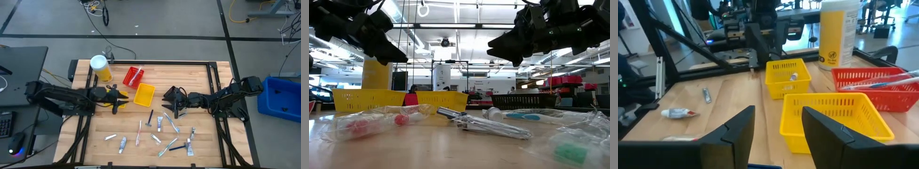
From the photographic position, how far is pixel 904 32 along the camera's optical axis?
11.398ft

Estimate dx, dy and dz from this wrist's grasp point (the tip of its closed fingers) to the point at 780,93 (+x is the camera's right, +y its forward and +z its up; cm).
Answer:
(2.5, 28.3, -0.3)

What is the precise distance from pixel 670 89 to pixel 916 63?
2.951 metres

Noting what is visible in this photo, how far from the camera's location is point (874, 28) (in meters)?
3.458

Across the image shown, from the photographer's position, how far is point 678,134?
1.107 feet

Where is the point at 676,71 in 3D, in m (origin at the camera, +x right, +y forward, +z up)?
(-0.346, 0.582, 0.055)

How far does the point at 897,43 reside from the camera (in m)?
2.956

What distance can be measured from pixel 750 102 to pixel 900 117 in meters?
0.327

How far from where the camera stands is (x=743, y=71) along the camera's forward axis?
60.0cm

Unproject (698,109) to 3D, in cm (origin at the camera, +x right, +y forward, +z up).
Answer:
(-18.5, 41.3, -6.6)

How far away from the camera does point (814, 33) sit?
1166 mm

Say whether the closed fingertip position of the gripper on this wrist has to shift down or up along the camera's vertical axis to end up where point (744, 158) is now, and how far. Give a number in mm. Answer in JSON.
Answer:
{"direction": "down", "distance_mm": 19}

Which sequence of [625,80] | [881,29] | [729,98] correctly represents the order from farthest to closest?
1. [881,29]
2. [625,80]
3. [729,98]

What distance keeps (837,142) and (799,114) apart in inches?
10.24

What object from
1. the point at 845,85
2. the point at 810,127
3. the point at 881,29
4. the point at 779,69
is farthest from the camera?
the point at 881,29

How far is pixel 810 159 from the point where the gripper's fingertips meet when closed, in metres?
0.180

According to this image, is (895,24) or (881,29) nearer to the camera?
(881,29)

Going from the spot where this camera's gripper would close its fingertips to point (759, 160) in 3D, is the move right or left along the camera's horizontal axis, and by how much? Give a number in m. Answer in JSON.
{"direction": "left", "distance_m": 0.023}

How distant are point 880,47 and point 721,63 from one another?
334.1 cm

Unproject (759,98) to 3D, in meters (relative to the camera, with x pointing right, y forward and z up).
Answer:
(-0.021, 0.424, -0.036)

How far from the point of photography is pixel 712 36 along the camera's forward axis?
882 millimetres

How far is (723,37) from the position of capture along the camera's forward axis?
0.891m

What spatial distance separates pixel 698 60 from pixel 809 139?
3.652 m

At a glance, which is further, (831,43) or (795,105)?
(831,43)

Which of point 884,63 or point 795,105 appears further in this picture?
point 884,63

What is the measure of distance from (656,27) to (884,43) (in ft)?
12.480

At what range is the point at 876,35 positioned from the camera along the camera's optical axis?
11.095 ft
